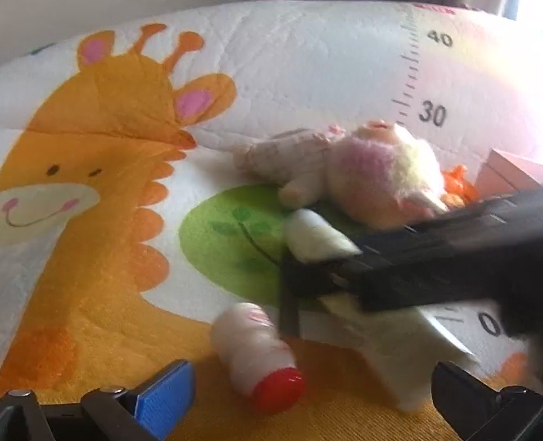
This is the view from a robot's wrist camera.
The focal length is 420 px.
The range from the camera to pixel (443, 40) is 41.8 cm.
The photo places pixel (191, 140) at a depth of 40.2 cm.
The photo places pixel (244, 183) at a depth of 33.7 cm.
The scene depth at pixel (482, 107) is 41.7 cm.
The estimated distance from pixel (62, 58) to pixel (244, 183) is 24.0 cm.
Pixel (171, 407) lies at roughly 11.4 cm from the camera.
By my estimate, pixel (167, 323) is 18.5 cm from the camera.
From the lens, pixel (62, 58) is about 37.0 cm away.
